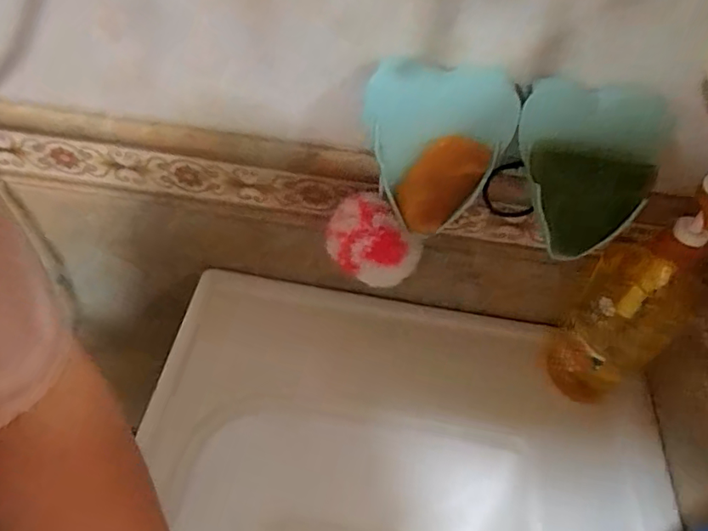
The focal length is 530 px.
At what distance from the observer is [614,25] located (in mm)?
371

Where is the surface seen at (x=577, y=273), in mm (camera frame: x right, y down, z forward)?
(219, 8, 513)

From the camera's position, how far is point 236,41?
1.457 feet

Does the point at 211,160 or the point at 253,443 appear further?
the point at 253,443

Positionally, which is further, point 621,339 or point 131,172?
point 131,172

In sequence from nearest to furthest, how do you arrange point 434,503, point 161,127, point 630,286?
1. point 630,286
2. point 161,127
3. point 434,503

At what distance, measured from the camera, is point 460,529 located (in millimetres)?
537

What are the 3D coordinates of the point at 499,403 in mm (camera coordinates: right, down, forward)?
(153, 146, 553)

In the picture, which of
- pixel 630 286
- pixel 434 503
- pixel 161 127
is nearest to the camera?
pixel 630 286

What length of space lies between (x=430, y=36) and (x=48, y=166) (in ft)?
1.241

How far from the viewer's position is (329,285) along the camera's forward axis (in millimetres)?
585

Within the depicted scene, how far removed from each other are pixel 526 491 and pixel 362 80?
420 mm

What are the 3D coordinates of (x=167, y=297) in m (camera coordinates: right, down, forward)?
(-0.220, 0.038, 0.633)

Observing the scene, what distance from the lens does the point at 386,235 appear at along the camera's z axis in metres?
0.428

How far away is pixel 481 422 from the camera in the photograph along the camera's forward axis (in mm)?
556

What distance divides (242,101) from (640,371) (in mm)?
433

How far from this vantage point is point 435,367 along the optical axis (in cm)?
57.2

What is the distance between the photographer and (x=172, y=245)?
1.889 feet

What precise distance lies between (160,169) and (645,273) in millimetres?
434

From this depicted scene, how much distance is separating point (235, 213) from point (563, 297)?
34.2 cm

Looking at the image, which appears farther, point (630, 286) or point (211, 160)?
point (211, 160)

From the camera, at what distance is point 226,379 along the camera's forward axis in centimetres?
58.7

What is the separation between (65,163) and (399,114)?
1.075 ft
